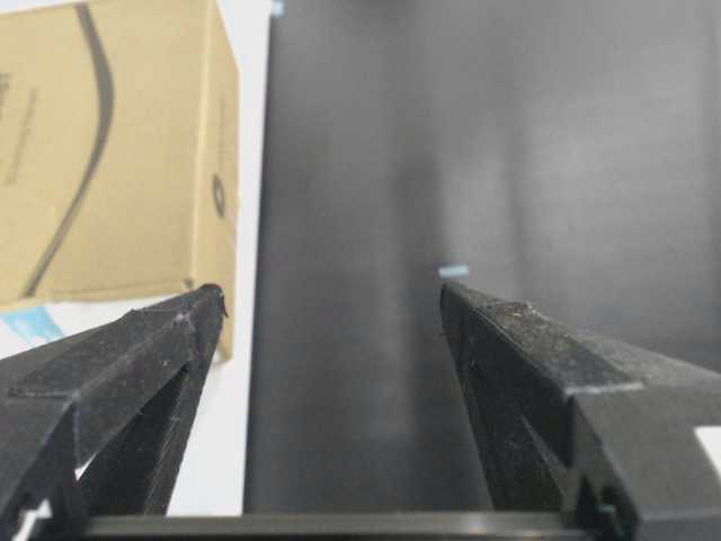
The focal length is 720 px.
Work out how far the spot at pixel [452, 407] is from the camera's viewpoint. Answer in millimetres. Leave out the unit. 442
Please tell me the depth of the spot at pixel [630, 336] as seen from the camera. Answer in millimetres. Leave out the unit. 442
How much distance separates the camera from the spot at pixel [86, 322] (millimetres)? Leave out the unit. 330
